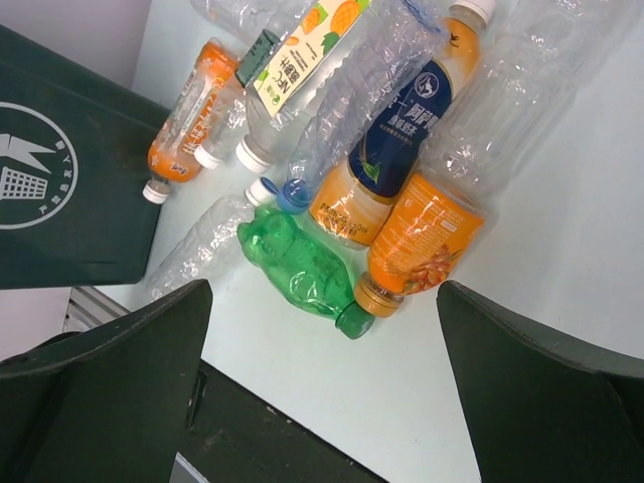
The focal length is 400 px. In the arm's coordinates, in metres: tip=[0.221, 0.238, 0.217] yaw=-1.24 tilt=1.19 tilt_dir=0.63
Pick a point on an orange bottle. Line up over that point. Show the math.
Orange bottle: pixel (171, 156)
Where the gripper would land: (480, 306)
Error right in the image: about -0.333 m
Error up in the image: about 0.191 m
Image right, in the arm's axes = (cos(yaw), sin(yaw)) = (cos(-1.24), sin(-1.24)) = (0.325, -0.946)
Image up, in the arm's axes = (-sin(yaw), cos(yaw)) = (0.946, 0.325)
Move = error right * image right + error up * image up = -0.333 * (0.325, -0.946) + 0.191 * (0.946, 0.325) = (0.072, 0.377) m
New position = tip + move = (0.221, 0.238) + (0.072, 0.377) = (0.293, 0.615) m
Length of the move = sqrt(0.072^2 + 0.377^2) = 0.384 m
Lined up already (within 0.02 m)? 0.384 >= 0.02, so no
